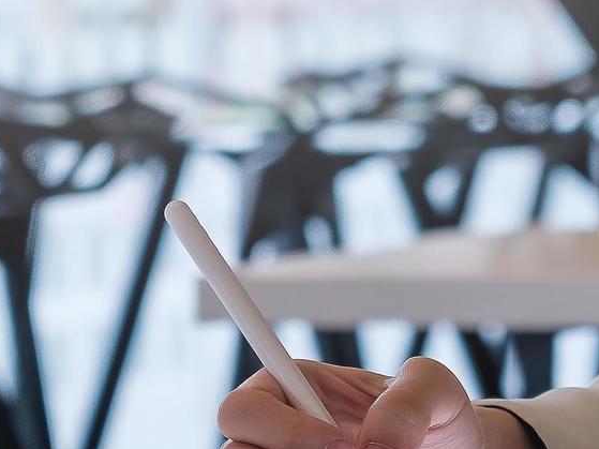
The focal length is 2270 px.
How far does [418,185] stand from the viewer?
4.13m

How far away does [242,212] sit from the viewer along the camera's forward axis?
12.3ft

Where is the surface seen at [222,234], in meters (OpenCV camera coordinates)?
(-0.19, 0.02, 5.68)

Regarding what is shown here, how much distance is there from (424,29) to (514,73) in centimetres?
27

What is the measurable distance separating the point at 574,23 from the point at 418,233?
112cm

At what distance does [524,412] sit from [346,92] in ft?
12.9

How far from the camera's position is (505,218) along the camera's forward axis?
615cm

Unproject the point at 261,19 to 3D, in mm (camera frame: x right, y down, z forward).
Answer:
(-92, -509, 5693)

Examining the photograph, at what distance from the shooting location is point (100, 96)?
3789 mm

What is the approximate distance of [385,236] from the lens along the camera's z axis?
6.27m

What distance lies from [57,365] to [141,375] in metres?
0.36

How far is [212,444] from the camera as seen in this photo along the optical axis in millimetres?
5171

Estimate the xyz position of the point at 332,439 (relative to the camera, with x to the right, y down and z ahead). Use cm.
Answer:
(1, 8, 84)

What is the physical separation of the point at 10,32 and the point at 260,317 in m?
4.50

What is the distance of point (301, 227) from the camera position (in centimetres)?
386

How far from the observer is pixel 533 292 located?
204 centimetres

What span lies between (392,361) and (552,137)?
41.5 inches

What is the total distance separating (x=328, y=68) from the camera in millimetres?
5766
